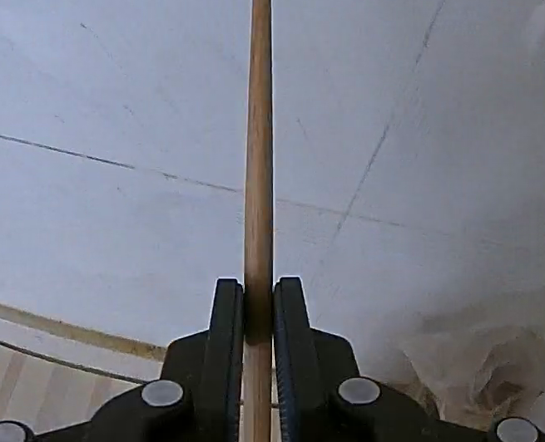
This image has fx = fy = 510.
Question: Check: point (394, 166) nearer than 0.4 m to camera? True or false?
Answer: true

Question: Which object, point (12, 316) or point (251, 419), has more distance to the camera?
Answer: point (12, 316)

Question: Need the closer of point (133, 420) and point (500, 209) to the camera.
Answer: point (133, 420)

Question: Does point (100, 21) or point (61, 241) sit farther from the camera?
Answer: point (61, 241)

